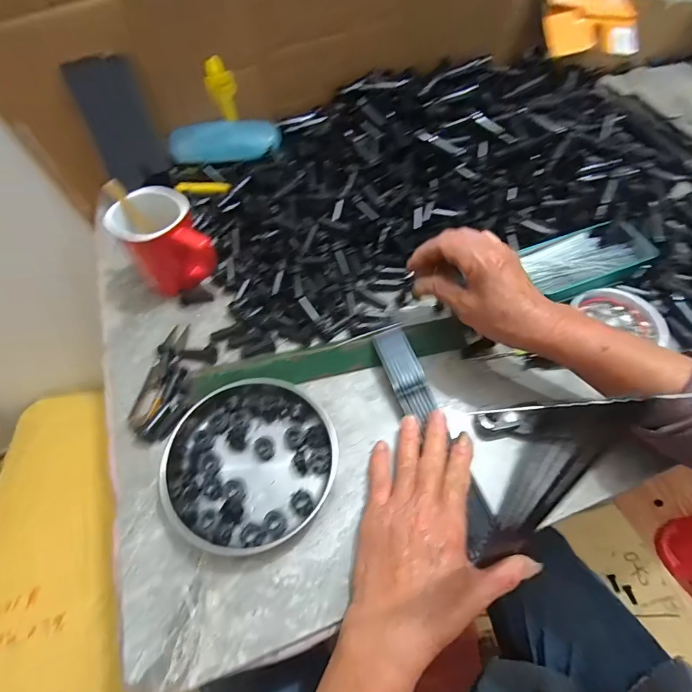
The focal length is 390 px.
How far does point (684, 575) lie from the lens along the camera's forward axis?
3.296 ft

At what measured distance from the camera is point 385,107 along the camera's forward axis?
1.803 ft

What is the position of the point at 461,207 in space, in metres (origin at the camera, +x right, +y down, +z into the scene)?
(0.139, -0.168, 0.474)

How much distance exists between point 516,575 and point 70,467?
834mm

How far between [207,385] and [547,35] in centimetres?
69.5

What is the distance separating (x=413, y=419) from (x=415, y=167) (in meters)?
0.35

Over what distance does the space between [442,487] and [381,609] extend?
94 mm

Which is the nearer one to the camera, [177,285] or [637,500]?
[177,285]

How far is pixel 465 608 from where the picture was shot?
0.27 meters

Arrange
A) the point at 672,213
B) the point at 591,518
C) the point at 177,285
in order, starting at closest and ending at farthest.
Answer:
1. the point at 177,285
2. the point at 672,213
3. the point at 591,518

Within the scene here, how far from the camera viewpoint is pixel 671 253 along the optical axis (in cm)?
47.2

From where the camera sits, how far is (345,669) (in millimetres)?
249

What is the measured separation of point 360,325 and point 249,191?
0.793 feet

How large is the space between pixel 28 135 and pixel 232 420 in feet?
1.58

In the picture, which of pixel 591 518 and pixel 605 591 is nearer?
pixel 605 591

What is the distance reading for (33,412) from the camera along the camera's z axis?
0.79m

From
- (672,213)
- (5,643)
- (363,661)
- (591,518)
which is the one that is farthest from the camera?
(591,518)

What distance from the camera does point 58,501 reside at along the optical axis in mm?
748

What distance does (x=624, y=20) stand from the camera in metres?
0.60

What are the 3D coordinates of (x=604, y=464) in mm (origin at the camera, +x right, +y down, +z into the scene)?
(224, 102, 339)

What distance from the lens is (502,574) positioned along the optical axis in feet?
0.94

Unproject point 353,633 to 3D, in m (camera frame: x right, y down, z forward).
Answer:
(0.005, 0.191, 0.261)

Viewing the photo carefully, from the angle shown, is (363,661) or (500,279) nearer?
(363,661)
